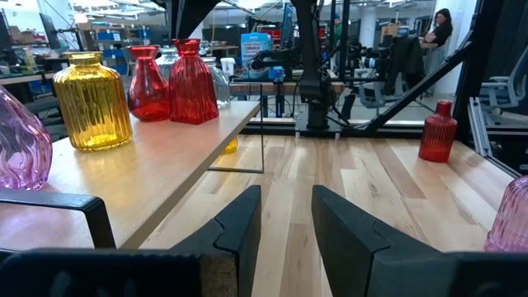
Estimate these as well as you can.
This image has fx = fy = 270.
(1) If the robot grabbed at the view's centre and missed the ribbed pink vase at x=506, y=239, which way should the next attempt move, left or right?
(A) right
(B) left
Solution: (A)
(2) With the gripper at the image centre, which of its sides is more likely to bump the ribbed pink vase at x=506, y=239, left or right?
(A) right
(B) left
Solution: (A)
(3) Poking the yellow vase at x=88, y=82 so it drifts toward the red vase at x=191, y=87: right or left side, as the camera sees it?
(A) left
(B) right
Solution: (A)
(4) Would it be wrong to deny that the red vase at x=191, y=87 is to the right of the yellow vase at x=88, y=82, from the camera's perspective?
(A) yes
(B) no
Solution: (A)
(5) If you read the image row by row starting at the top edge, which of the red vase at x=191, y=87 or the ribbed pink vase at x=506, y=239 comes up first?
(A) the ribbed pink vase
(B) the red vase
Solution: (B)
